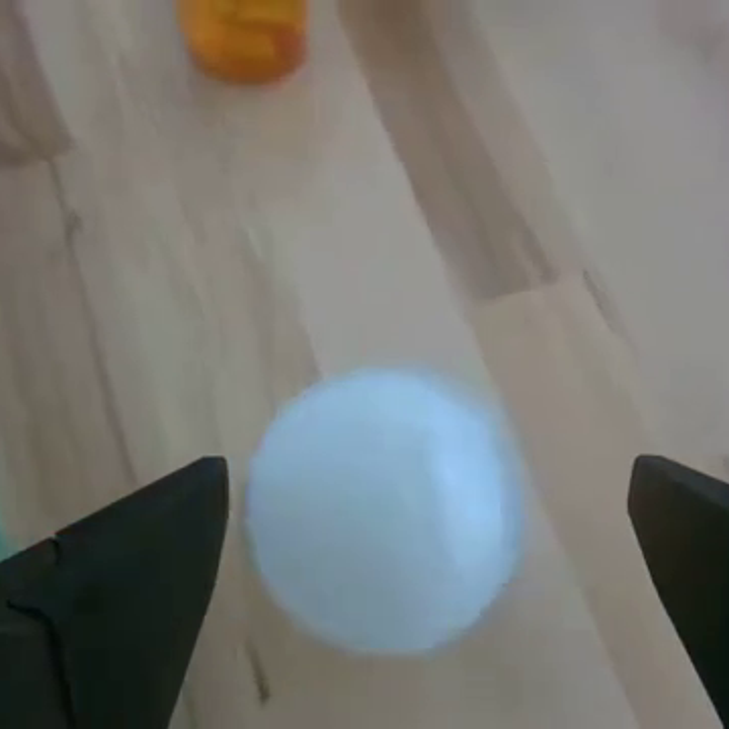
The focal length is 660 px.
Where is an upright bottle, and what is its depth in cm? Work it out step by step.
Pixel: (387, 509)
Edges: (384, 369), (384, 653)
Span in pixels = 653 - 369 = 284 px
Physical span ~ 4.3 cm
Depth = focal length * physical span / span in pixels = 660 * 4.3 / 284 = 10.0 cm
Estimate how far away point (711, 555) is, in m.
0.084
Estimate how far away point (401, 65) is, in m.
0.211
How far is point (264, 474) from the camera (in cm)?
10.3
